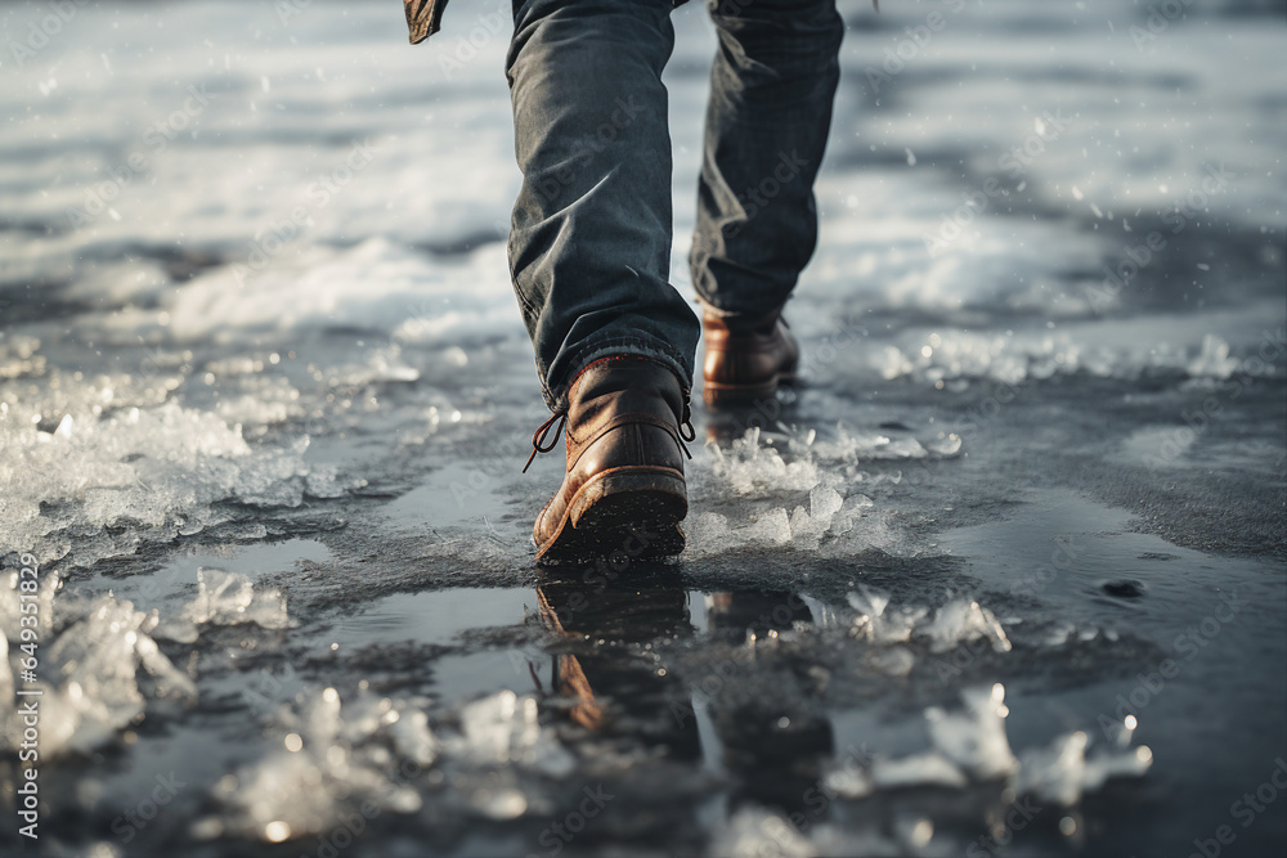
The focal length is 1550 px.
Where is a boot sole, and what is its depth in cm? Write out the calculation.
Pixel: (620, 519)
Edges: (537, 549), (686, 494)
Span in pixels = √((686 − 537)² + (549 − 494)²) = 159 px
Real span ≈ 12.0 cm
Depth = focal length × real span ÷ span in pixels = 1550 × 12.0 ÷ 159 = 117.0 cm
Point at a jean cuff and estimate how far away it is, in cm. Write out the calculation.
Pixel: (614, 351)
Edges: (542, 385), (690, 359)
Span in pixels = √((690 − 542)² + (385 − 359)²) = 150 px
Real span ≈ 11.5 cm
Depth = focal length × real span ÷ span in pixels = 1550 × 11.5 ÷ 150 = 118.8 cm
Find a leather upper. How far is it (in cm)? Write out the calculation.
Pixel: (618, 427)
Edges: (533, 535), (666, 367)
Span in pixels = √((666 − 533)² + (535 − 367)²) = 214 px
Real span ≈ 16.2 cm
Depth = focal length × real span ÷ span in pixels = 1550 × 16.2 ÷ 214 = 117.3 cm
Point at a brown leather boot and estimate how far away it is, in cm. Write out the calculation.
Pixel: (618, 465)
Edges: (597, 557), (644, 359)
Span in pixels = √((644 − 597)² + (557 − 359)²) = 204 px
Real span ≈ 15.4 cm
Depth = focal length × real span ÷ span in pixels = 1550 × 15.4 ÷ 204 = 117.0 cm
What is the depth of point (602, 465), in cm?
114.2
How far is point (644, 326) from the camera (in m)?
1.191
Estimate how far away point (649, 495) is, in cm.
114.4
